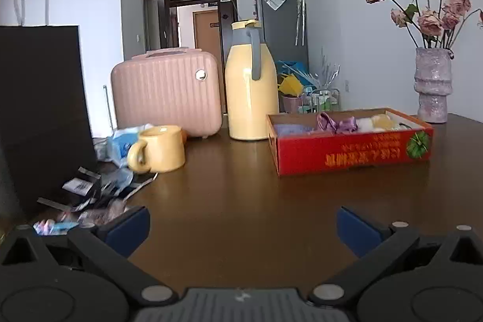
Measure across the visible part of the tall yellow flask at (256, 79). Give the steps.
Physical span ≈ 13.2 cm
Endpoints: (225, 82), (276, 78)
Apparent span = √((276 − 225)² + (82 − 78)²) = 51 px
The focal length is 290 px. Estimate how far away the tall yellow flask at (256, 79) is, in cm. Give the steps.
Distance = focal length × physical span / apparent span = 290 × 13.2 / 51 = 75.1 cm
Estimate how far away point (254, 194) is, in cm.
46.1
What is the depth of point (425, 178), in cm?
44.6
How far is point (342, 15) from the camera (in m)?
2.07
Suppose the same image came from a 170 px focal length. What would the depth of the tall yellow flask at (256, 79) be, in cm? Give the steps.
Distance = focal length × physical span / apparent span = 170 × 13.2 / 51 = 44.0 cm
